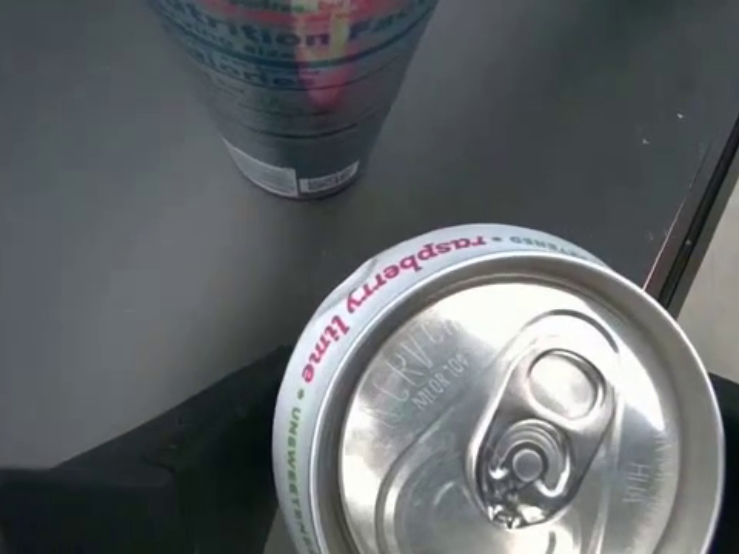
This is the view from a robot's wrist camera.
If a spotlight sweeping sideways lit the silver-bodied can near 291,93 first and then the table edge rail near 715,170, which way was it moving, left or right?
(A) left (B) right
(B)
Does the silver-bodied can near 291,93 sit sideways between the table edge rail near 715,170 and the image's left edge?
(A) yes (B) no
(A)
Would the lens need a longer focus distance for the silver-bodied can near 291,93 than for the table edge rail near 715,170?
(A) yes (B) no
(B)
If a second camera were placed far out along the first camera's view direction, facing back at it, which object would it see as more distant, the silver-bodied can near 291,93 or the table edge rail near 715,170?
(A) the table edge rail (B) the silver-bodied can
(B)
